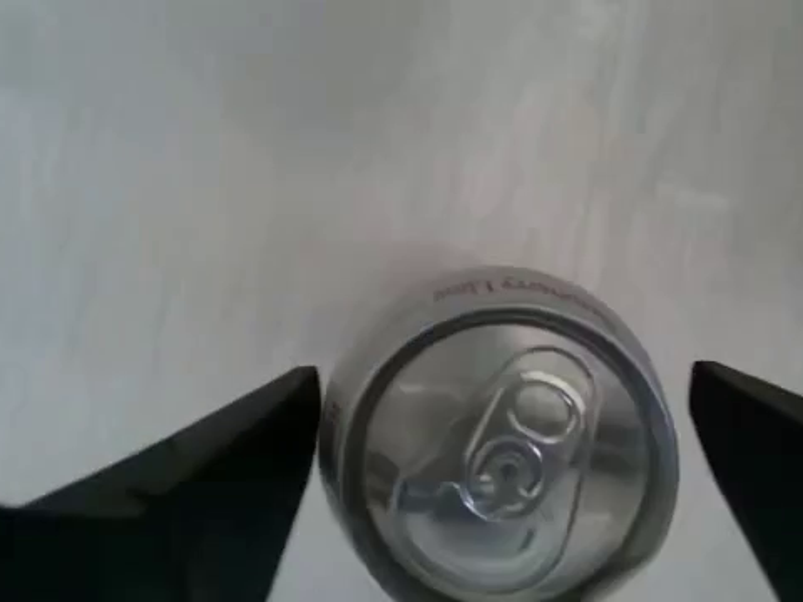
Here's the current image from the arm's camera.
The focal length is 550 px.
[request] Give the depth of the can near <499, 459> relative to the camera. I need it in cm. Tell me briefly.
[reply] It's about 9 cm away.
